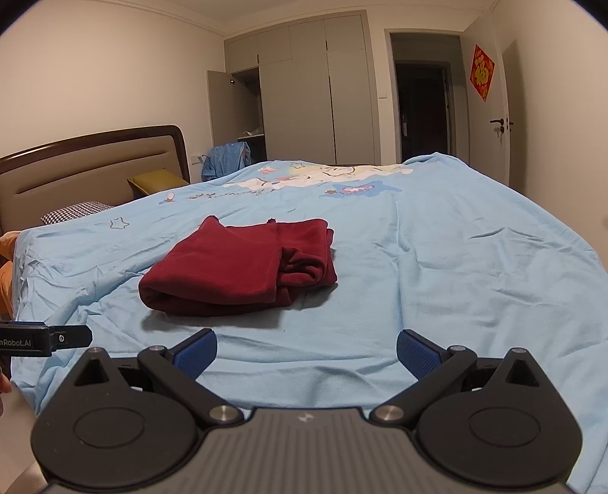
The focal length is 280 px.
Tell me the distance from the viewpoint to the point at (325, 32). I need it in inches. I'd say 87.3 inches.
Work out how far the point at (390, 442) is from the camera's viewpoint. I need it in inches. About 1.8 inches.
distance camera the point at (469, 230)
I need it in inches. 18.4 inches from the camera.
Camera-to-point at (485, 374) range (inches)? The camera is 3.0 inches from the point at (485, 374).
